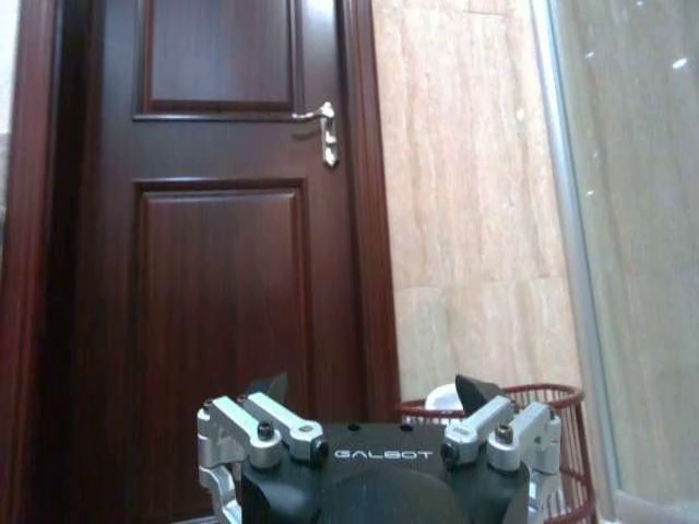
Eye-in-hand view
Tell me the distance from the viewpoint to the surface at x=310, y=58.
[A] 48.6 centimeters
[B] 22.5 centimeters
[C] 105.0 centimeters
[C]
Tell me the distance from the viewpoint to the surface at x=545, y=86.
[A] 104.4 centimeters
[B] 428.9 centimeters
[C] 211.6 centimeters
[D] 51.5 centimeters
[A]
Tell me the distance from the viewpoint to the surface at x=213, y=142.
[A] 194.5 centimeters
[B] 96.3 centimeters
[B]
